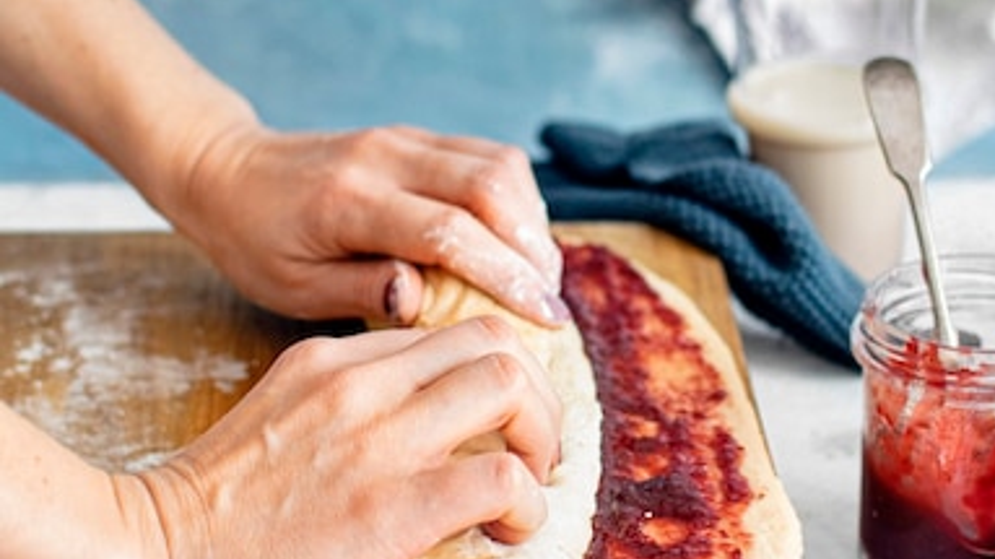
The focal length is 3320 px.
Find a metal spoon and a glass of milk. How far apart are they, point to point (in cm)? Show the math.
Metal spoon: at (910, 167), depth ≈ 124.2 cm
Glass of milk: at (822, 66), depth ≈ 148.7 cm
Offset in the image plane ≈ 5.5 cm
Depth offset = 148.7 − 124.2 = 24.5 cm
Total distance = √(offset in the image plane² + depth offset²) = √(5.5² + 24.5²) = 25.1 cm
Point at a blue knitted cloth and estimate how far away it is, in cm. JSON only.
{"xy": [710, 217], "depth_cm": 139.6}
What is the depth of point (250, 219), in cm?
131.8
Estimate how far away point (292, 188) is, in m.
1.313
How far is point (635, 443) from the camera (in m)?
1.200
